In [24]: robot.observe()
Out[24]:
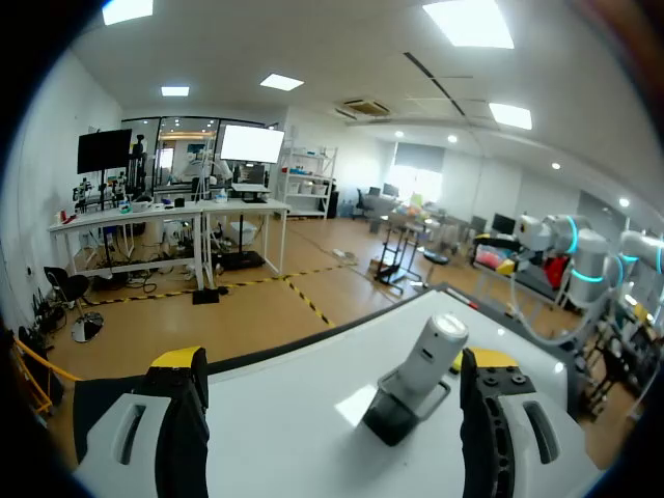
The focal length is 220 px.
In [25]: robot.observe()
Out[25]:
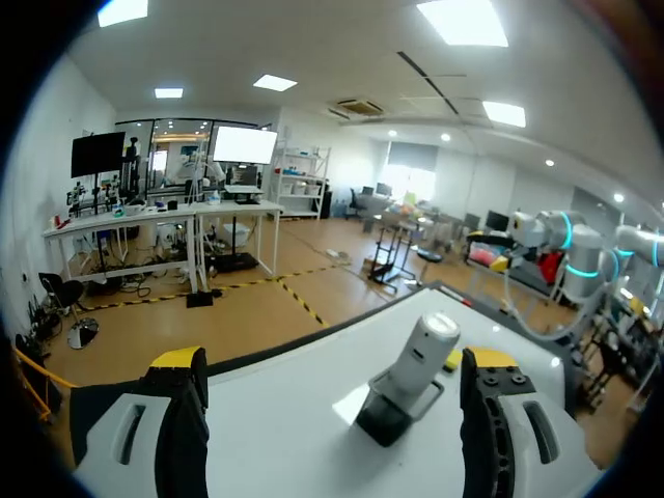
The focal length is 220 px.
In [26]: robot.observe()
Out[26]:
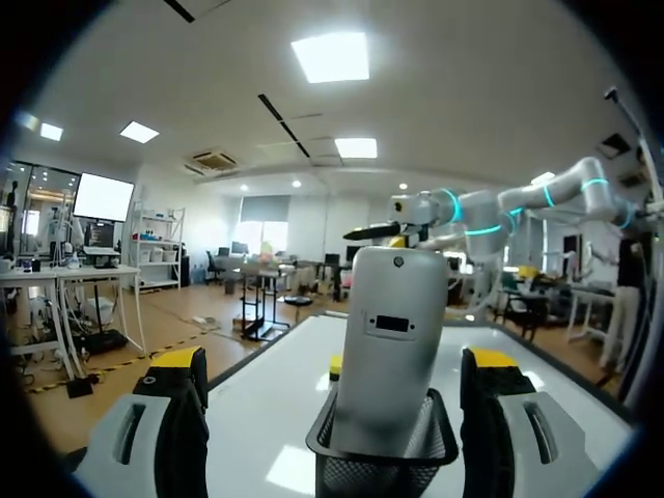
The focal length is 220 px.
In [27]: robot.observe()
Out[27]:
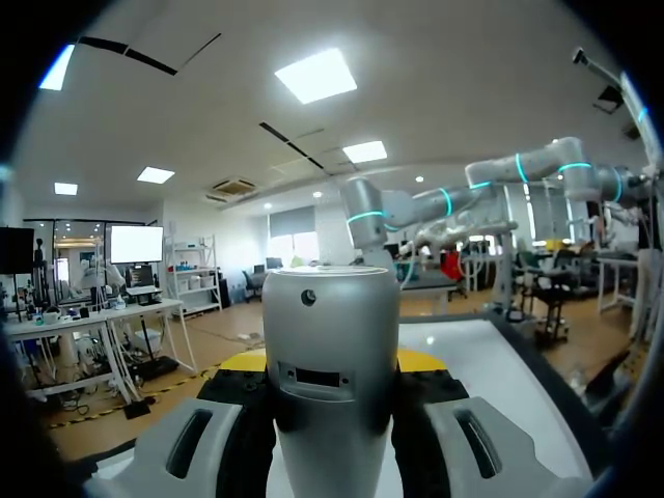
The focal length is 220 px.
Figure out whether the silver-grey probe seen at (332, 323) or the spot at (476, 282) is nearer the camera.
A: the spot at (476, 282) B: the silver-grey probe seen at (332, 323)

B

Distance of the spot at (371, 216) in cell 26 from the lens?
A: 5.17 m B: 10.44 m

A

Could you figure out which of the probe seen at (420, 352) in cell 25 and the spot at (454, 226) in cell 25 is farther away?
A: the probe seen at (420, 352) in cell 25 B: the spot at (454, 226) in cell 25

B

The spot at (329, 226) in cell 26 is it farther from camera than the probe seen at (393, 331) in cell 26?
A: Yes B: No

A

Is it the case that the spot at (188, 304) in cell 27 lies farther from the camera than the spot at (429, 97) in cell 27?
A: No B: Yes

B

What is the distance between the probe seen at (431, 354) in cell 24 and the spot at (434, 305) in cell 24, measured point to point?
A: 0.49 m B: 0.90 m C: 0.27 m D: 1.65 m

A

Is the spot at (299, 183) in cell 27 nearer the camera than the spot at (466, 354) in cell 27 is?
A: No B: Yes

A

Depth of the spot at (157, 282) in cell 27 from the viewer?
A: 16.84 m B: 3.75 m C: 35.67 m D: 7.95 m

B

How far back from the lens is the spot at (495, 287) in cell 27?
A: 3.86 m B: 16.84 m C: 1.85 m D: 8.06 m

C

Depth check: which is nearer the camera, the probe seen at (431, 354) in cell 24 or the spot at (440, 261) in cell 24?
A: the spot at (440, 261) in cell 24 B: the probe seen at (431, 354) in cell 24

B

